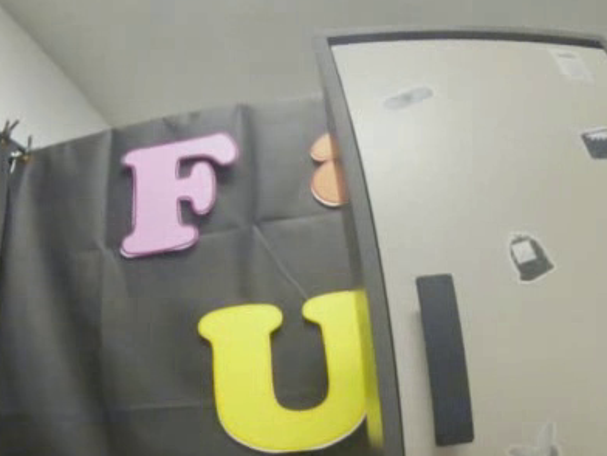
Query: does point (65, 2) sit closer to the lens than point (294, 79) does
Result: Yes
Query: Please compute the straight-line distance between point (219, 114) and point (45, 303). (Unit: feet) A rough figure will do.
Result: 2
Query: Of point (219, 114) and point (344, 115), which has the smaller depth?
Result: point (344, 115)
Query: Looking at this photo, what's the depth of point (45, 303)? (Unit: feet) A rough figure will do.
Result: 3
